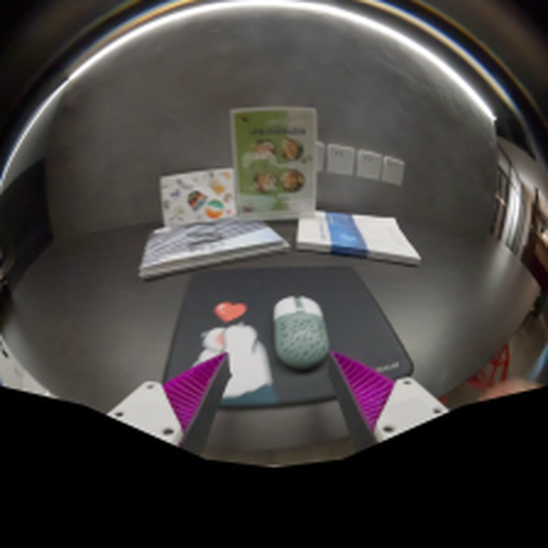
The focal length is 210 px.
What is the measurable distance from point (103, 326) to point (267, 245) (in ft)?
1.114

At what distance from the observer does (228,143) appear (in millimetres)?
513

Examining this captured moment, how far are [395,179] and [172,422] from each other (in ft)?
2.648

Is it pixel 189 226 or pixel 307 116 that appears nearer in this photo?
pixel 307 116

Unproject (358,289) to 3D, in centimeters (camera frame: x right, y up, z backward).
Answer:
(14.0, -2.7, -33.7)

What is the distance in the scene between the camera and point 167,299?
0.303 meters

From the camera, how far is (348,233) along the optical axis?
485mm

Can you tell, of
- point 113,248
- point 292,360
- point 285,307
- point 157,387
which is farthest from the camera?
point 113,248

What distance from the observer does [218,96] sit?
1.397ft

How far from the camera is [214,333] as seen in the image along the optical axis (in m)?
0.250

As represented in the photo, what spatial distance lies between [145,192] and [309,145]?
0.506 meters

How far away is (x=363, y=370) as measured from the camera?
0.119 m

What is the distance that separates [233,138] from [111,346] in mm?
509

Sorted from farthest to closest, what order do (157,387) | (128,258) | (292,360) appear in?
(128,258) → (292,360) → (157,387)

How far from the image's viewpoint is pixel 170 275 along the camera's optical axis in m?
0.359

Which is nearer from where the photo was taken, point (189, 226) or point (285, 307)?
point (285, 307)

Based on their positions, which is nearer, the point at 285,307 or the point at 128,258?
the point at 285,307

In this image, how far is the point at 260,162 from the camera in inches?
19.29

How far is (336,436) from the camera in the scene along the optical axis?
14.7 cm

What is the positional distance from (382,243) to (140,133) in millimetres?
752

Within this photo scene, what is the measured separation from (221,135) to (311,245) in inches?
15.88

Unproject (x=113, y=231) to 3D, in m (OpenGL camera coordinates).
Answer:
(-0.543, 0.143, -0.560)

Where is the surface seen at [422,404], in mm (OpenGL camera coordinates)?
(67, -59, -63)
